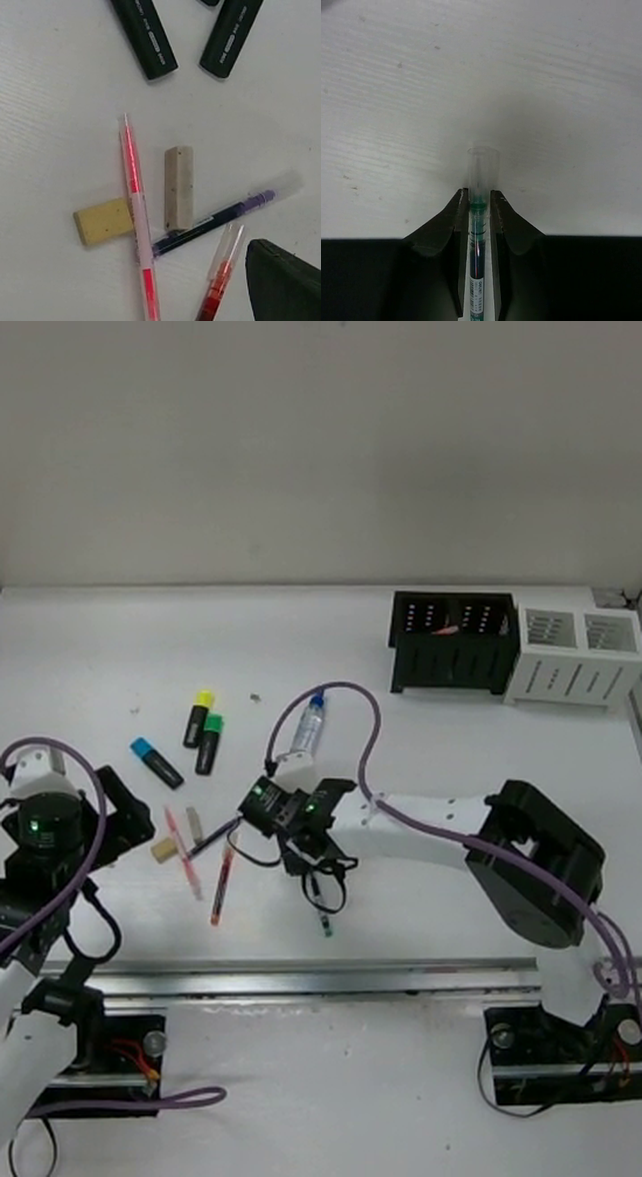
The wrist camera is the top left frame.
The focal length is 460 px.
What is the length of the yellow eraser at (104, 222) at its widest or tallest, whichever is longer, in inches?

1.4 inches

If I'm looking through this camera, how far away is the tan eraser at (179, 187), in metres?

0.294 metres

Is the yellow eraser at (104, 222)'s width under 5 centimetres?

Yes

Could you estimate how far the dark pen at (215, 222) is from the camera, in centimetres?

31.4 centimetres

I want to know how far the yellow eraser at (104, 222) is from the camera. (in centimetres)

28.1 centimetres

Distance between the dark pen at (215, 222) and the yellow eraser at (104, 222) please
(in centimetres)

8.2 centimetres

